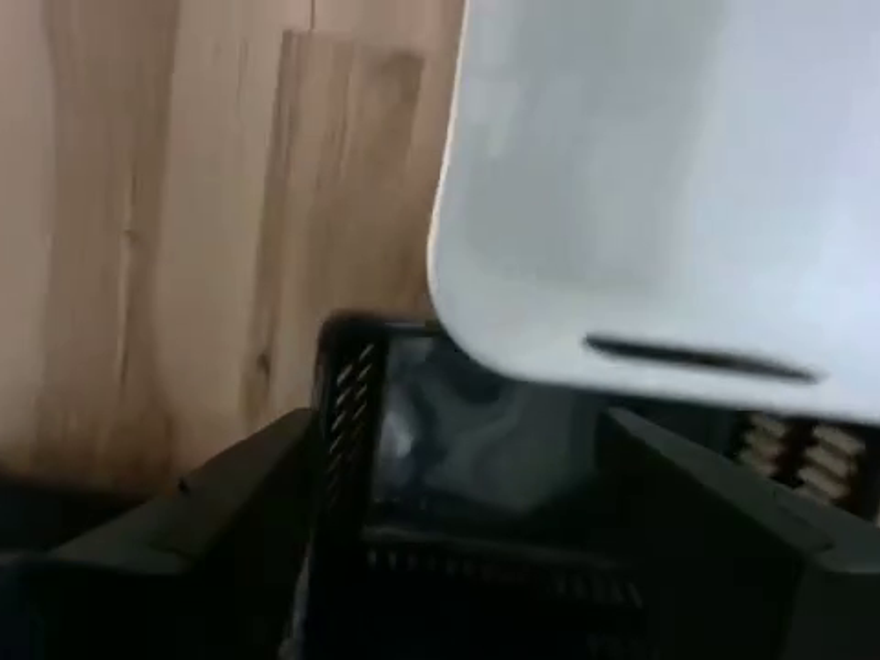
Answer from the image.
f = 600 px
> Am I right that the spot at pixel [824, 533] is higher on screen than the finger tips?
No.
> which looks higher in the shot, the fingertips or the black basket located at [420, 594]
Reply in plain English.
The fingertips are higher in the shot.
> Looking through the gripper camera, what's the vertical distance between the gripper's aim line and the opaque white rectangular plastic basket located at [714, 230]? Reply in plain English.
On the wrist cam picture, the opaque white rectangular plastic basket located at [714, 230] is away from where the fingers aim, vertically, by 2.1 cm up.
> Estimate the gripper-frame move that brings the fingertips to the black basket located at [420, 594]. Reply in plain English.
Along the gripper's own axes, the black basket located at [420, 594] is offset from the fingertips by 0.8 cm left, 11.1 cm down and 7.8 cm forward.
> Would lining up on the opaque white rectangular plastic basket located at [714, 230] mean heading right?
Yes
